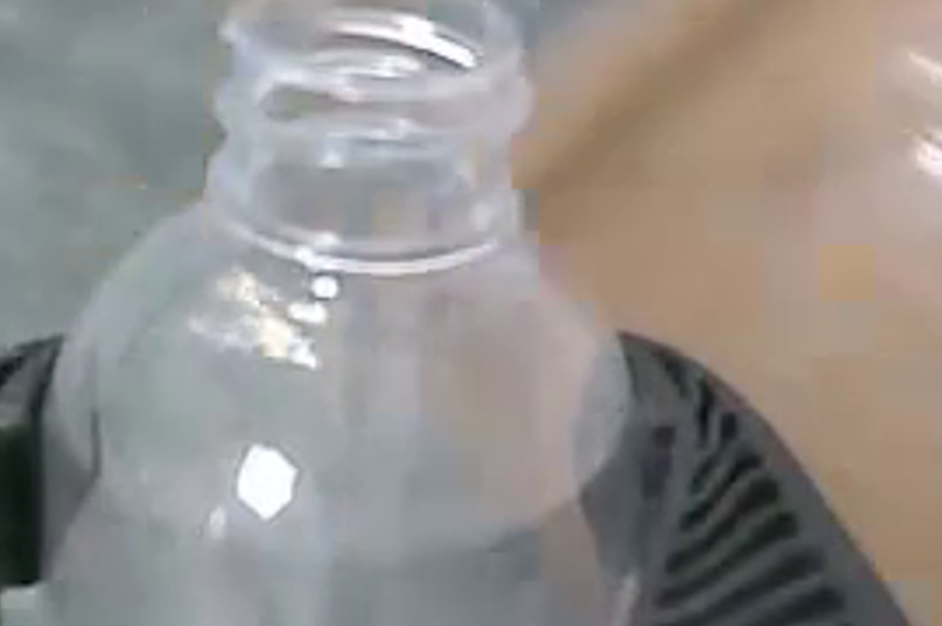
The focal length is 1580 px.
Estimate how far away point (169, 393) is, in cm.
11.8
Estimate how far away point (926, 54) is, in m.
0.291
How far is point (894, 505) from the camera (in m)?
0.268
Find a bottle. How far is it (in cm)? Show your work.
Location: (344, 463)
Opposite edges: (47, 472), (639, 472)
Span in the image = 639 - 47 = 592 px
Physical span ≈ 4.4 cm
Depth = focal length × physical span / span in the image = 1580 × 4.4 / 592 = 11.7 cm
